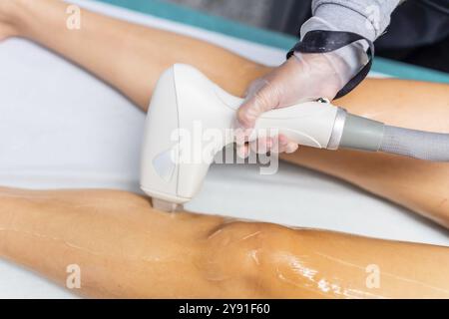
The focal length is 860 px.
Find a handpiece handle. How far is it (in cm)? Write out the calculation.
Location: (290, 121)
Edges: (216, 95), (332, 129)
Size in the image = √((332 − 216)² + (129 − 95)²) = 121 px
Actual size ≈ 14.6 cm
Depth = focal length × actual size / size in the image = 860 × 14.6 / 121 = 103.8 cm
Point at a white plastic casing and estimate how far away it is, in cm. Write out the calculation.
Location: (209, 112)
Edges: (143, 144), (336, 108)
Size in the image = √((336 − 143)² + (144 − 108)²) = 196 px
Actual size ≈ 24.3 cm
Depth = focal length × actual size / size in the image = 860 × 24.3 / 196 = 106.6 cm
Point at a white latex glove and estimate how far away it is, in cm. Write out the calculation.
Location: (292, 92)
Edges: (237, 137), (356, 44)
Size in the image = √((356 − 237)² + (137 − 44)²) = 151 px
Actual size ≈ 18.7 cm
Depth = focal length × actual size / size in the image = 860 × 18.7 / 151 = 106.5 cm
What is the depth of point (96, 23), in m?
1.26
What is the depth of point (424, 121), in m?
1.15
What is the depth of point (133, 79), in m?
1.24
